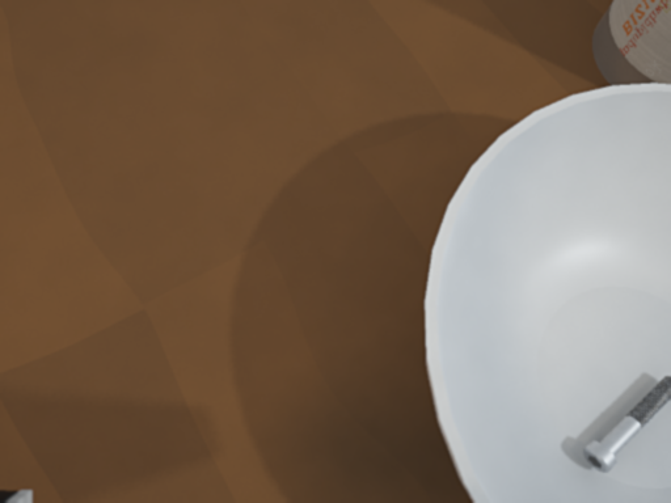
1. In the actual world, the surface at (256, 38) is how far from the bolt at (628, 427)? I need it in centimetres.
It's about 20.1 centimetres.
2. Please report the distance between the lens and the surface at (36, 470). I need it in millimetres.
181 millimetres, roughly.
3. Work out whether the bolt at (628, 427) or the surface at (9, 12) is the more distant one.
The farther one is the surface at (9, 12).
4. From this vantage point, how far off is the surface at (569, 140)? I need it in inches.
Around 7.9 inches.
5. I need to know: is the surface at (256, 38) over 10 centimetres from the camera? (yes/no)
yes
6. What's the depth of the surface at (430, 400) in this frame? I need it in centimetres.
Approximately 20.2 centimetres.
